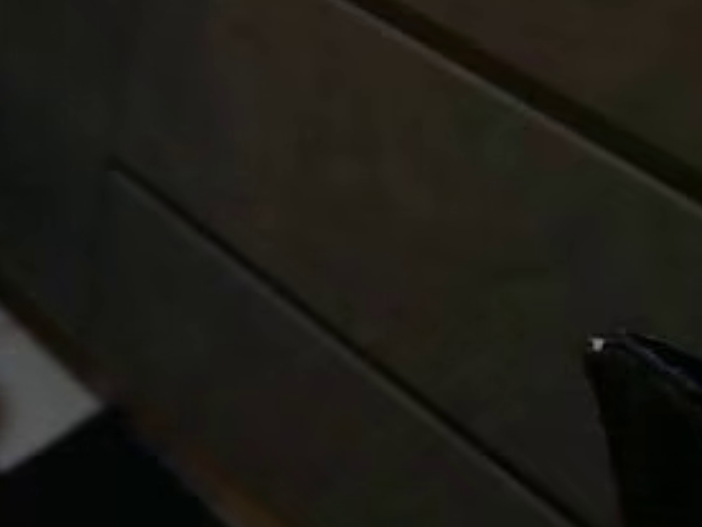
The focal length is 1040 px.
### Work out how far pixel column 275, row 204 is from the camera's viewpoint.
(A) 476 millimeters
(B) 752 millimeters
(B) 752 millimeters

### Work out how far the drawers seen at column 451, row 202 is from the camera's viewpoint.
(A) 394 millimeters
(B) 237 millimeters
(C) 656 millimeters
(C) 656 millimeters

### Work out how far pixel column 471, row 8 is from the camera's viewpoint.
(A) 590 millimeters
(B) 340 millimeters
(A) 590 millimeters

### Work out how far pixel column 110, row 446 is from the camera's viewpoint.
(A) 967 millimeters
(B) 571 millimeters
(A) 967 millimeters

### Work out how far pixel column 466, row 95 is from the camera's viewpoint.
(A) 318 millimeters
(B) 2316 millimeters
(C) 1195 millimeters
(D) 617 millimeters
(D) 617 millimeters

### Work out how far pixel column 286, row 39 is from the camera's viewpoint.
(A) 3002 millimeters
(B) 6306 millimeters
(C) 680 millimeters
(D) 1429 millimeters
(C) 680 millimeters

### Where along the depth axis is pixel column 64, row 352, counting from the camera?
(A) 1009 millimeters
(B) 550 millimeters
(A) 1009 millimeters

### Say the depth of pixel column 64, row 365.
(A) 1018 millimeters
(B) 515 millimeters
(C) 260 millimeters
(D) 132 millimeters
(A) 1018 millimeters

